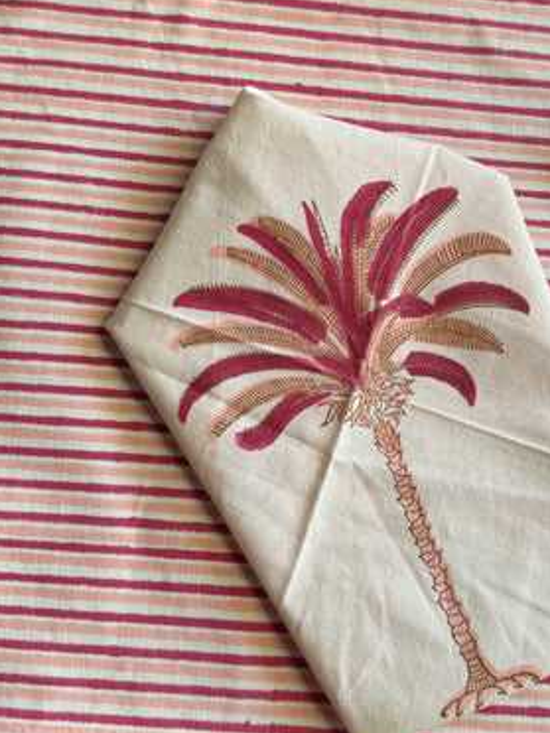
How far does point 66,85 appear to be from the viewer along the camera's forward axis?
554mm

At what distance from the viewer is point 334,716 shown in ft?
1.66

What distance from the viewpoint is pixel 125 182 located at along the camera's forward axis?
55 cm

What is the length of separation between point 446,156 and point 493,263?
0.18ft

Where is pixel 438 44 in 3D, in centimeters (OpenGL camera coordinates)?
(8, 16, -56)

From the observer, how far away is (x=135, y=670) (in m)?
0.51

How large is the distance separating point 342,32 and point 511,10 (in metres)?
0.09

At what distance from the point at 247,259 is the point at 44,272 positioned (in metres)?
0.10

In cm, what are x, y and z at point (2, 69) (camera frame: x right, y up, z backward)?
(-13, 14, -56)

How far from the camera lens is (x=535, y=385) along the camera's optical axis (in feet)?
1.67

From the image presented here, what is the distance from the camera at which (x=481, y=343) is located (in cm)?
51

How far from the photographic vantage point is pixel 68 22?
56cm

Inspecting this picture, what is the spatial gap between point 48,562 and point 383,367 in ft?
0.56

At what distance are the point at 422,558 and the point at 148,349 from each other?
0.15 meters

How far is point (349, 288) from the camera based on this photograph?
516mm

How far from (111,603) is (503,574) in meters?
0.17

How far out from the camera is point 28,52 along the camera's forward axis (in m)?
0.56

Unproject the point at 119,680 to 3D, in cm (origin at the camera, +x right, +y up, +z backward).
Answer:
(-7, -14, -51)
